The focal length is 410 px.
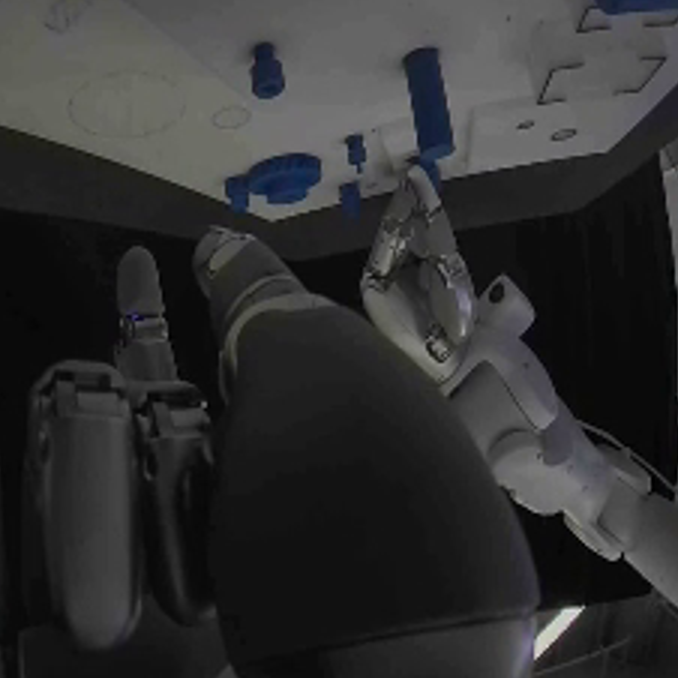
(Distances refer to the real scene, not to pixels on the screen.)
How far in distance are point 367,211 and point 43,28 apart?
0.45 metres

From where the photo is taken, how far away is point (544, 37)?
173 millimetres

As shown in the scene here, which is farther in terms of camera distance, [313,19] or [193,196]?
[193,196]

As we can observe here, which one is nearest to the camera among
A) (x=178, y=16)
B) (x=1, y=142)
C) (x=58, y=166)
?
(x=178, y=16)

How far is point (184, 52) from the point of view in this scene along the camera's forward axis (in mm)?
149

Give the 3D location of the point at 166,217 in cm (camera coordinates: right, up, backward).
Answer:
(-17.6, 10.4, -38.5)

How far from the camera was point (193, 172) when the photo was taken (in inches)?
10.94

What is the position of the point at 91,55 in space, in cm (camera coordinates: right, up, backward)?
(-9.6, 9.7, -12.8)

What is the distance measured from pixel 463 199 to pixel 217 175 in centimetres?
35.6

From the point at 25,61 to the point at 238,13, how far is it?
9.1 centimetres

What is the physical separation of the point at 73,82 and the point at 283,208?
0.30 metres

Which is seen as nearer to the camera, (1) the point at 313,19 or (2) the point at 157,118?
(1) the point at 313,19

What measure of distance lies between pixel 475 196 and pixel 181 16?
47.5cm

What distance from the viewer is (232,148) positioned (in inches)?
10.12

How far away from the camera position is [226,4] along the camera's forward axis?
4.43 inches

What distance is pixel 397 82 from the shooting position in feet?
0.61

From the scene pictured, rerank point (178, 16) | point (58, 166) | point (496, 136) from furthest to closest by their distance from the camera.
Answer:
point (496, 136) → point (58, 166) → point (178, 16)

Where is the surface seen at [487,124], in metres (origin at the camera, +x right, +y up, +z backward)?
(0.111, 0.120, -0.271)

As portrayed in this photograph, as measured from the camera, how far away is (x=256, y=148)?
0.26 metres

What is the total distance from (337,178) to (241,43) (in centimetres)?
23.1

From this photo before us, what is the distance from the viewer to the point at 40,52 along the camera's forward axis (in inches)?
4.46

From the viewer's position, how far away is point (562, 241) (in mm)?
1298

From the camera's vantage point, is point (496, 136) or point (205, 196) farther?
point (205, 196)
